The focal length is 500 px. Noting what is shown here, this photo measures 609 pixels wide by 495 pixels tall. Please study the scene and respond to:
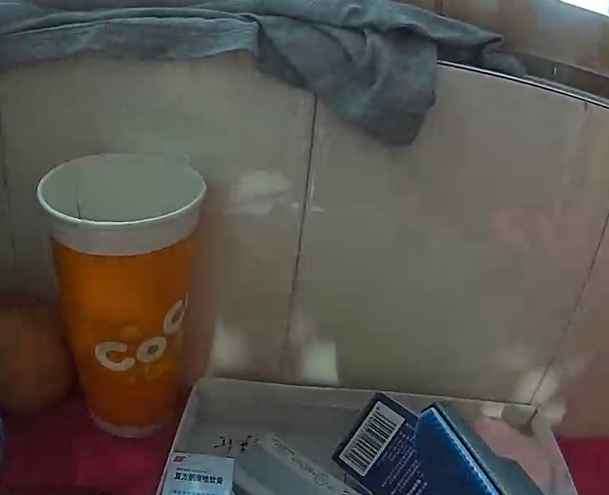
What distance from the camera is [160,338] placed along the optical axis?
254 mm

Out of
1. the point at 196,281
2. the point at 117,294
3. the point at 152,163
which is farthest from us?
the point at 196,281

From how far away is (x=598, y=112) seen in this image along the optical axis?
0.807ft

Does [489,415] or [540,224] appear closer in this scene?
[540,224]

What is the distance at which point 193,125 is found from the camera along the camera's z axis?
26.1 cm

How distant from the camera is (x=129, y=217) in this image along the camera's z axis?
268 millimetres

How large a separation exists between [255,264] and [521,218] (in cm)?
16.5

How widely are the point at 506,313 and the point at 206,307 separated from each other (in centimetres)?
19.8

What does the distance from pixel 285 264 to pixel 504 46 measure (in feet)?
0.617

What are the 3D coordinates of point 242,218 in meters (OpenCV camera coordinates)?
(-0.036, -0.017, 0.285)

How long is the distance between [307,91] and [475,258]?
0.460 feet

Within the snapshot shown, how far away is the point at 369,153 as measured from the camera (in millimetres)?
265

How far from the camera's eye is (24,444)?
258 millimetres

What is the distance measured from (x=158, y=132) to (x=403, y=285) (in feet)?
0.560

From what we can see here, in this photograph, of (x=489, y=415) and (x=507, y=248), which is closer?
(x=507, y=248)

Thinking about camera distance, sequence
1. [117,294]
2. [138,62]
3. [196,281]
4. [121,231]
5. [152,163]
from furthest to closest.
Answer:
[196,281]
[152,163]
[138,62]
[117,294]
[121,231]

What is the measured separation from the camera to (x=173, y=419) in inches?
12.06

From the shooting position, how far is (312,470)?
10.26 inches

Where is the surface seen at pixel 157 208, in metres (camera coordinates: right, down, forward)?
(-0.081, -0.022, 0.265)

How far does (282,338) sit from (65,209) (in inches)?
6.30

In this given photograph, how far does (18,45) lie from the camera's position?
0.765 ft

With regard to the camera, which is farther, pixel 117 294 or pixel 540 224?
pixel 540 224

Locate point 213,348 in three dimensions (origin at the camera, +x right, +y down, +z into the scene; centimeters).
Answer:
(-6.1, 6.9, 32.7)
